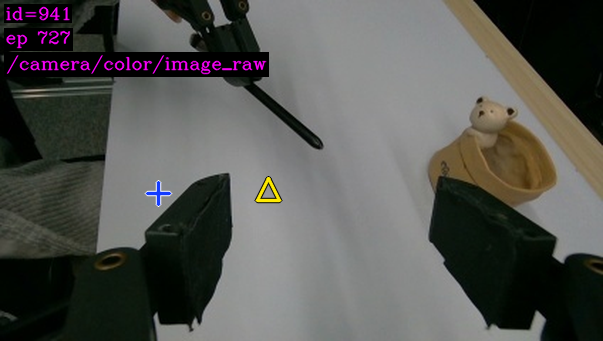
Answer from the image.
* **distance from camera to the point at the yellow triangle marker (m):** 0.297
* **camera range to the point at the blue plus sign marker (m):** 0.283
